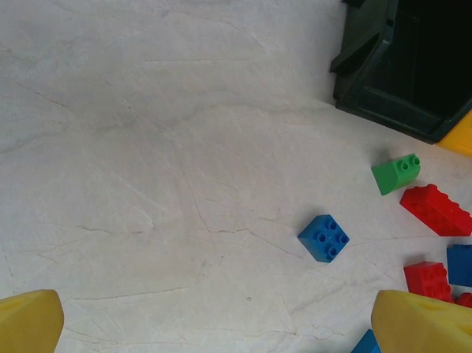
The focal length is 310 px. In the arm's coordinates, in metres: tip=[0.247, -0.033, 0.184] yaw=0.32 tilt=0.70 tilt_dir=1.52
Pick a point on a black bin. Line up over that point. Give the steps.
Black bin: pixel (402, 66)
Spot straight below the gripper: (155, 271)
Gap right in the picture: about 0.273 m
Gap up in the picture: about 0.224 m
Picture right, in the arm's axes = (cos(yaw), sin(yaw)) = (cos(0.32), sin(0.32)) = (0.949, 0.315)
Picture up, in the arm's axes = (-sin(yaw), cos(yaw)) = (-0.315, 0.949)
Move = gap right * picture right + gap up * picture up = 0.273 * (0.949, 0.315) + 0.224 * (-0.315, 0.949) = (0.189, 0.299) m
Target = tip + move = (0.247, -0.033) + (0.189, 0.299) = (0.436, 0.266) m
Length of the move = sqrt(0.189^2 + 0.299^2) = 0.354 m
Lined up before moving (within 0.02 m)? 0.354 >= 0.02, so no
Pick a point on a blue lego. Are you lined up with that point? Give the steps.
Blue lego: pixel (324, 236)
Spot straight below the gripper: (155, 271)
Gap right in the picture: about 0.144 m
Gap up in the picture: about 0.028 m
Picture right, in the arm's axes = (cos(yaw), sin(yaw)) = (cos(0.32), sin(0.32)) = (0.949, 0.315)
Picture up, in the arm's axes = (-sin(yaw), cos(yaw)) = (-0.315, 0.949)
Move = gap right * picture right + gap up * picture up = 0.144 * (0.949, 0.315) + 0.028 * (-0.315, 0.949) = (0.128, 0.072) m
Target = tip + move = (0.247, -0.033) + (0.128, 0.072) = (0.375, 0.039) m
Length of the move = sqrt(0.128^2 + 0.072^2) = 0.147 m
Lined up (within 0.02 m)? 0.147 >= 0.02, so no
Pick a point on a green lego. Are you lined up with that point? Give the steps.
Green lego: pixel (394, 175)
Spot straight below the gripper: (155, 271)
Gap right in the picture: about 0.223 m
Gap up in the picture: about 0.087 m
Picture right, in the arm's axes = (cos(yaw), sin(yaw)) = (cos(0.32), sin(0.32)) = (0.949, 0.315)
Picture up, in the arm's axes = (-sin(yaw), cos(yaw)) = (-0.315, 0.949)
Move = gap right * picture right + gap up * picture up = 0.223 * (0.949, 0.315) + 0.087 * (-0.315, 0.949) = (0.184, 0.153) m
Target = tip + move = (0.247, -0.033) + (0.184, 0.153) = (0.431, 0.120) m
Length of the move = sqrt(0.184^2 + 0.153^2) = 0.239 m
Lined up (within 0.02 m)? 0.239 >= 0.02, so no
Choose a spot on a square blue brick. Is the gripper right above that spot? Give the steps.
Square blue brick: pixel (458, 252)
Spot straight below the gripper: (155, 271)
Gap right in the picture: about 0.315 m
Gap up in the picture: about 0.013 m
Picture right, in the arm's axes = (cos(yaw), sin(yaw)) = (cos(0.32), sin(0.32)) = (0.949, 0.315)
Picture up, in the arm's axes = (-sin(yaw), cos(yaw)) = (-0.315, 0.949)
Move = gap right * picture right + gap up * picture up = 0.315 * (0.949, 0.315) + 0.013 * (-0.315, 0.949) = (0.295, 0.112) m
Target = tip + move = (0.247, -0.033) + (0.295, 0.112) = (0.542, 0.079) m
Length of the move = sqrt(0.295^2 + 0.112^2) = 0.316 m
Lined up (within 0.02 m)? 0.316 >= 0.02, so no
